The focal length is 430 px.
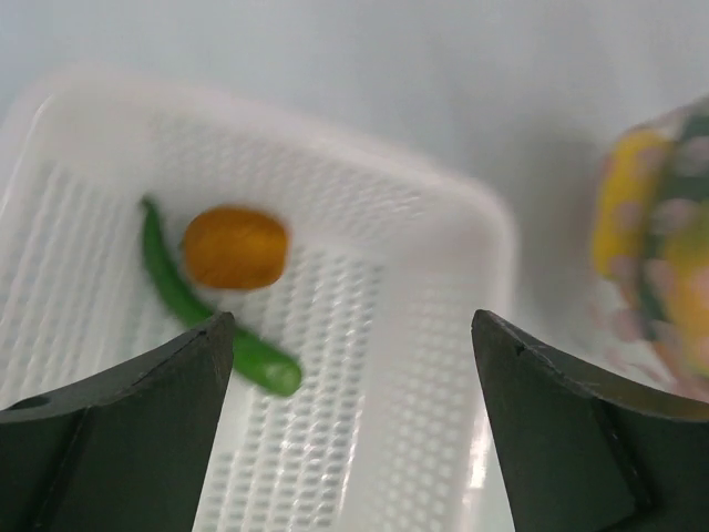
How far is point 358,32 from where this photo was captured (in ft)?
1.097

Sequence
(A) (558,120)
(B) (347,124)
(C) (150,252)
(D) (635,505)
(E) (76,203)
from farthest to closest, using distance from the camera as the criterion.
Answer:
(A) (558,120), (B) (347,124), (C) (150,252), (E) (76,203), (D) (635,505)

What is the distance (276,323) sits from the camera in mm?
298

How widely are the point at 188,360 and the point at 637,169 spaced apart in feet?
0.967

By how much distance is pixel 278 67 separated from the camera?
0.314 metres

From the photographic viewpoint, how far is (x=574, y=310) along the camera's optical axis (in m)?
0.376

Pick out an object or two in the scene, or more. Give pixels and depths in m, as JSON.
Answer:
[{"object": "blurred bag", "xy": [654, 255], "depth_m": 0.265}]

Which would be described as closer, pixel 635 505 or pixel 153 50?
pixel 635 505

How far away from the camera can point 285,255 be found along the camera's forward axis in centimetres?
27.2

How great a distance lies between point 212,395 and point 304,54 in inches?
10.84

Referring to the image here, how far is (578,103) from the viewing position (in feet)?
1.291

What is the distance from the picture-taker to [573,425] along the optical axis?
8.0cm

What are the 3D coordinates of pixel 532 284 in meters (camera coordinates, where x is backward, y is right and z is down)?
(-0.365, 0.148, 0.015)

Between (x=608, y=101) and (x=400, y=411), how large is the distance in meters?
0.347

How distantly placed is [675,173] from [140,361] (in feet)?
0.970

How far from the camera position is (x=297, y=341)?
0.988 feet

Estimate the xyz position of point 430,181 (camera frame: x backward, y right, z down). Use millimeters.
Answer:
(-243, 41, -48)
